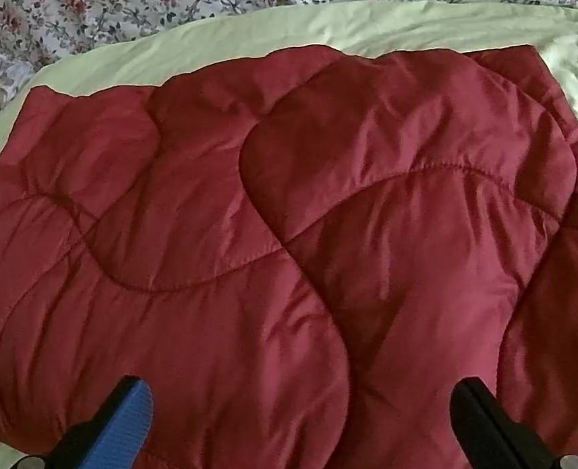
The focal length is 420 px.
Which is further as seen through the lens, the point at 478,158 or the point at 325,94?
the point at 325,94

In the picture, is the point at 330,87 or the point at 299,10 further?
the point at 299,10

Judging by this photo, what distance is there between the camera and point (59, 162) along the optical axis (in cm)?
26.8

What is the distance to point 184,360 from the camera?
0.537 ft

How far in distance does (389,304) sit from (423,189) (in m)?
0.060

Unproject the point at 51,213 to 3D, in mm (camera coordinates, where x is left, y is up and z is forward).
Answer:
(158, 16, 245)

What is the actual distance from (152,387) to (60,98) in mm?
312

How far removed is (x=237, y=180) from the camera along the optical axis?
216 mm

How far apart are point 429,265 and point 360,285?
3.0 cm

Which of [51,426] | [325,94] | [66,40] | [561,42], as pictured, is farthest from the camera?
[66,40]

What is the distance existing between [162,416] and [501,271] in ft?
0.517

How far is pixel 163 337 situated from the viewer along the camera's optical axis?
17.1 centimetres

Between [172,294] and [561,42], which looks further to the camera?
[561,42]

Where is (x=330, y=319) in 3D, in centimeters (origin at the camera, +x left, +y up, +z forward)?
(-1.7, -3.5, 16.7)

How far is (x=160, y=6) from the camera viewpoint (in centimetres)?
50.5

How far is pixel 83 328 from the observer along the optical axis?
18.6 centimetres

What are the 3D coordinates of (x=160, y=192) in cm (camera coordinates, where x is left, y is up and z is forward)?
(7.0, 2.4, 22.0)

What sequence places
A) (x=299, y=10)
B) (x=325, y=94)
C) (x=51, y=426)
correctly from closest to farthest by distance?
(x=51, y=426), (x=325, y=94), (x=299, y=10)

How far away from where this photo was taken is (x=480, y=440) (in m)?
0.080

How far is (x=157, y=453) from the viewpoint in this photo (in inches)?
5.97

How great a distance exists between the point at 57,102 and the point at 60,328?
0.817 ft

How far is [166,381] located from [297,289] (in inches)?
2.67

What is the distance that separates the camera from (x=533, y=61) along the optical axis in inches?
9.37
